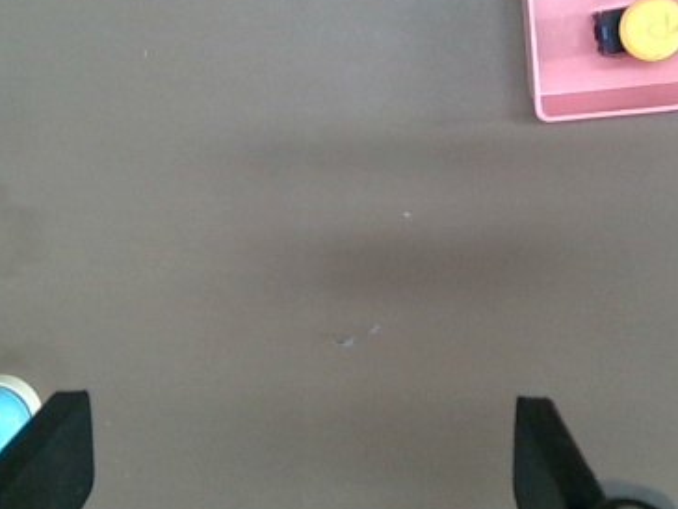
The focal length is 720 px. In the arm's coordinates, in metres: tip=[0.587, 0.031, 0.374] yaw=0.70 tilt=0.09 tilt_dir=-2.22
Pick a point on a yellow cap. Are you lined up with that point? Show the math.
Yellow cap: at (652, 28)
Where the gripper would land: (381, 164)
Gap right in the image ≈ 0.168 m
Gap up in the image ≈ 0.097 m
Image right, in the arm's axes = (cos(yaw), sin(yaw)) = (cos(0.70), sin(0.70)) = (0.765, 0.644)
Image up, in the arm's axes = (-sin(yaw), cos(yaw)) = (-0.644, 0.765)
Move = gap right * image right + gap up * image up = 0.168 * (0.765, 0.644) + 0.097 * (-0.644, 0.765) = (0.066, 0.182) m
Target = tip + move = (0.587, 0.031) + (0.066, 0.182) = (0.653, 0.213) m
Distance to move = sqrt(0.066^2 + 0.182^2) = 0.194 m
Lined up (within 0.02 m)? 0.194 >= 0.02, so no
